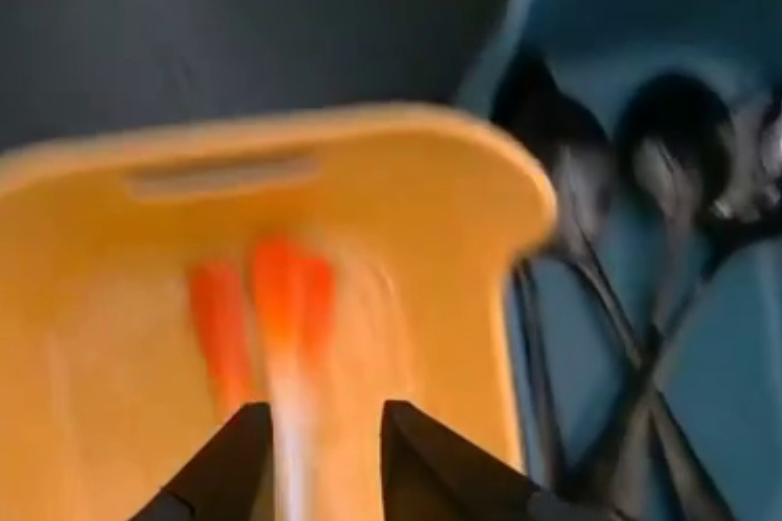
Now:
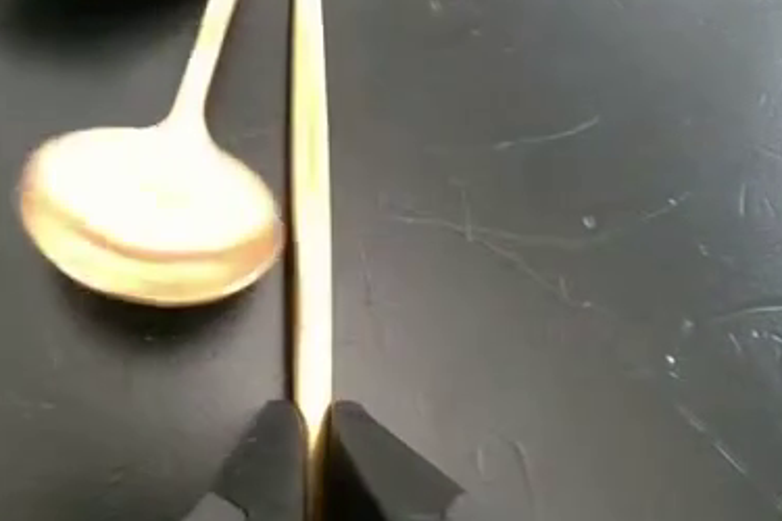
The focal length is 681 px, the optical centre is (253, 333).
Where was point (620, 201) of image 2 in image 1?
out of view
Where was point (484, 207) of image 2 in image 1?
out of view
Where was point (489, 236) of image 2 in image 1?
out of view
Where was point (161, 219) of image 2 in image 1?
out of view
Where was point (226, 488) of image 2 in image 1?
on the gripper
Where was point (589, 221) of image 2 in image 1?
out of view
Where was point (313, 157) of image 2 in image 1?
out of view
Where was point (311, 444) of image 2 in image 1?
on the gripper
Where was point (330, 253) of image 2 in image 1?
out of view
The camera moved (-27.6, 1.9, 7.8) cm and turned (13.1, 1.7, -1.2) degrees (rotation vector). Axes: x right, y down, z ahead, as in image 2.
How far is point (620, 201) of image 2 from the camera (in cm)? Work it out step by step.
Same point in image 1: out of view, so can't triangulate
Estimated depth ≈ 12.0 cm
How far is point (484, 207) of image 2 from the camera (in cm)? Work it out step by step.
Same point in image 1: out of view, so can't triangulate
Estimated depth ≈ 11.6 cm
